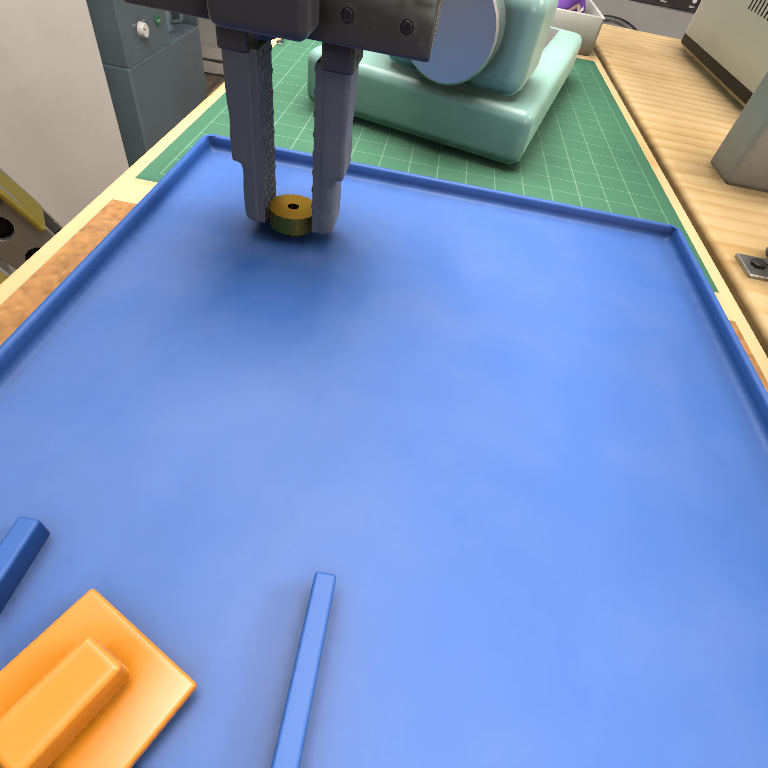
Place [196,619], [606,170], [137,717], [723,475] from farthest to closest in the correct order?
[606,170] > [723,475] > [196,619] > [137,717]

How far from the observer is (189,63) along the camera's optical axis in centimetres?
185.7

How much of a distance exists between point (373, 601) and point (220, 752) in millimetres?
49

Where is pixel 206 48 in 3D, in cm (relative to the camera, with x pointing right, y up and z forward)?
(-93.9, 177.5, 257.7)

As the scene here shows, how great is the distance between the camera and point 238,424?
17.2 cm

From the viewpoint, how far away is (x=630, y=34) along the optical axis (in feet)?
2.366

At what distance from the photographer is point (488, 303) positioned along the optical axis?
23.8 cm

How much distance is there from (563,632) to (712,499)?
0.084 metres

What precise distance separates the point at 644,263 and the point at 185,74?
211.2 centimetres

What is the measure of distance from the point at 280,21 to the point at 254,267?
102 mm

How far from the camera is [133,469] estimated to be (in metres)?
0.155

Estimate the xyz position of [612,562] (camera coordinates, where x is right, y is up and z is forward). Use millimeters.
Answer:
(73, -57, 157)

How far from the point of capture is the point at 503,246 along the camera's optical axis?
27.4 centimetres

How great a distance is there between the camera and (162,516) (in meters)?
0.147

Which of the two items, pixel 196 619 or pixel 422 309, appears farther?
pixel 422 309

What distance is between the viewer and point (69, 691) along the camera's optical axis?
10.3 centimetres

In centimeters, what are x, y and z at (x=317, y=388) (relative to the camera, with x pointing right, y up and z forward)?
(-2.6, -0.2, 18.8)

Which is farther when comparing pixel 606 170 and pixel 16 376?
pixel 606 170

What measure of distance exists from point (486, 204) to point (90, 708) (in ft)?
0.977

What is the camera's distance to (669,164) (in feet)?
1.320

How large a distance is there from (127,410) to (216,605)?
0.077 meters

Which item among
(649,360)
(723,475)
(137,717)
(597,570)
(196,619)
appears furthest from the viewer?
(649,360)

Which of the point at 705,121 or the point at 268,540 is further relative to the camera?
the point at 705,121
